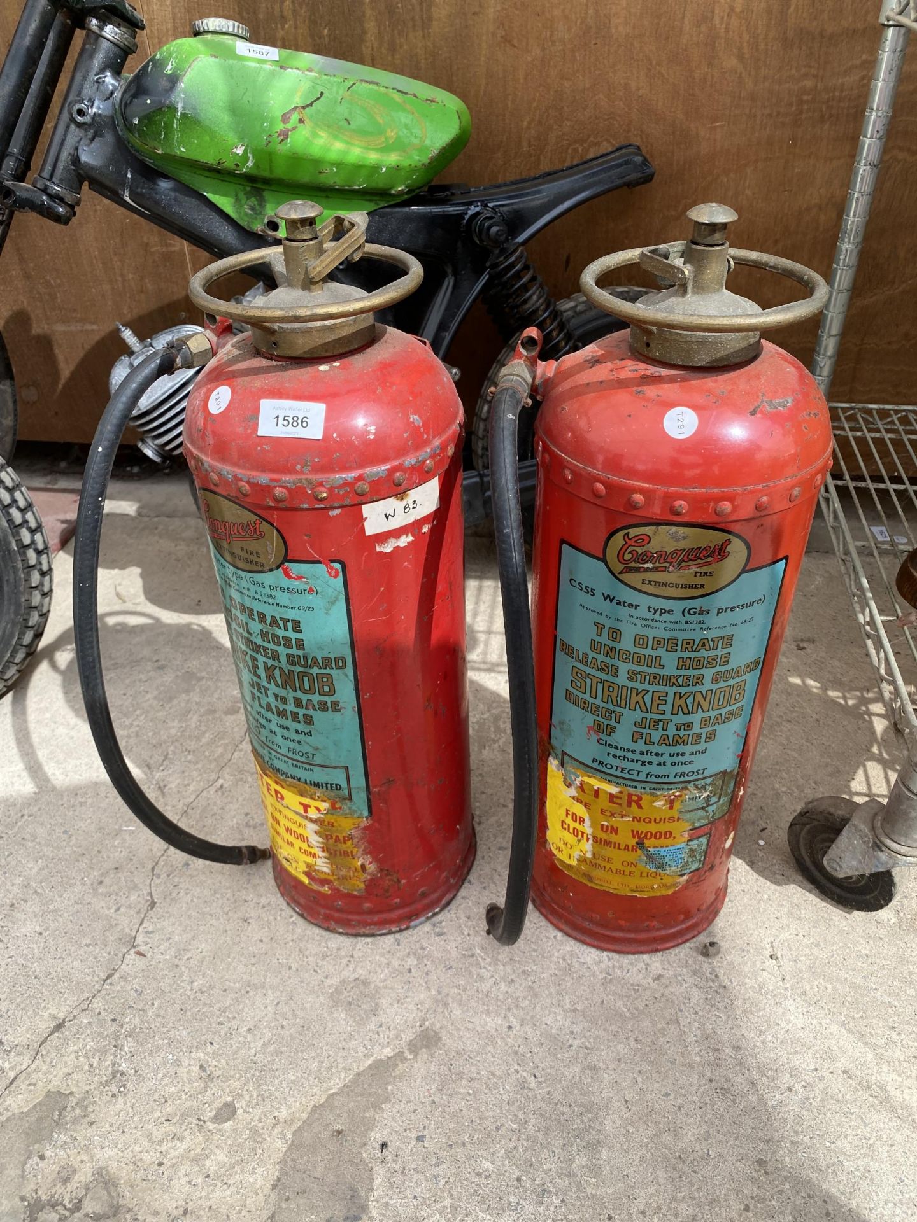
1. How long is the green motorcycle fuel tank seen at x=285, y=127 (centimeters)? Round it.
Best guess, 36 centimeters.
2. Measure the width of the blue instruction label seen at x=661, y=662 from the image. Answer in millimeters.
Looks like 154 millimeters.
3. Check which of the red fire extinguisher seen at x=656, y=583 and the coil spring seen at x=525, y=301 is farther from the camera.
My answer is the coil spring.
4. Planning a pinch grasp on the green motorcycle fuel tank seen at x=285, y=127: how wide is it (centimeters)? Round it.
Looks like 18 centimeters.
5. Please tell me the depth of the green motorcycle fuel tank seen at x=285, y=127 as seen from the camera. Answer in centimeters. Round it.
The depth is 114 centimeters.
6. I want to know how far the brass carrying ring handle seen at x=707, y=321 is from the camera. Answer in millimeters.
I'd say 739 millimeters.
